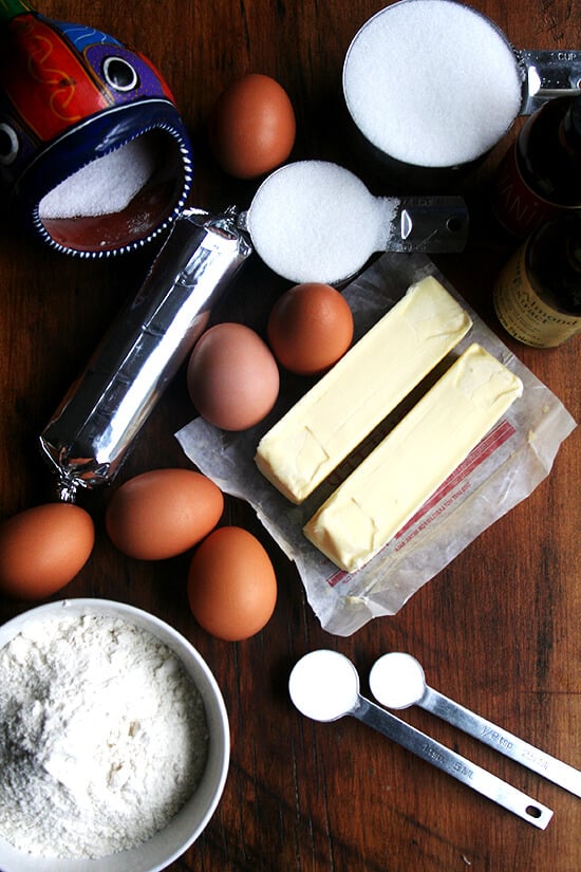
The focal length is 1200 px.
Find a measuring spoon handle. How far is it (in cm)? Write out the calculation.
Location: (452, 762)
Endpoints: (357, 705), (547, 821)
Apparent size = sqrt((547 - 357)^2 + (821 - 705)^2) = 223 px
Physical size: about 10.3 cm
Distance from the camera = focal length * physical size / apparent size = 1200 * 10.3 / 223 = 55.4 cm
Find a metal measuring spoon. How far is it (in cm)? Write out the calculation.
Location: (343, 698)
Endpoints: (293, 668), (548, 820)
Apparent size = sqrt((548 - 293)^2 + (820 - 668)^2) = 297 px
Physical size: about 13.7 cm
Distance from the camera = focal length * physical size / apparent size = 1200 * 13.7 / 297 = 55.4 cm
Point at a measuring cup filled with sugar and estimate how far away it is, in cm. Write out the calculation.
Location: (342, 222)
Endpoints: (239, 220), (467, 226)
Apparent size = sqrt((467 - 239)^2 + (226 - 220)^2) = 228 px
Physical size: about 10.7 cm
Distance from the camera = focal length * physical size / apparent size = 1200 * 10.7 / 228 = 56.3 cm
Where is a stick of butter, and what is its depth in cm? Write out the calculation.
Location: (360, 388)
Endpoints: (272, 481), (451, 297)
Apparent size = sqrt((451 - 272)^2 + (481 - 297)^2) = 257 px
Physical size: about 11.9 cm
Distance from the camera = focal length * physical size / apparent size = 1200 * 11.9 / 257 = 55.6 cm
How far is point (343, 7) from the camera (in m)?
0.58
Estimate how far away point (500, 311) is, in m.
0.57
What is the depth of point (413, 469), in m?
0.56
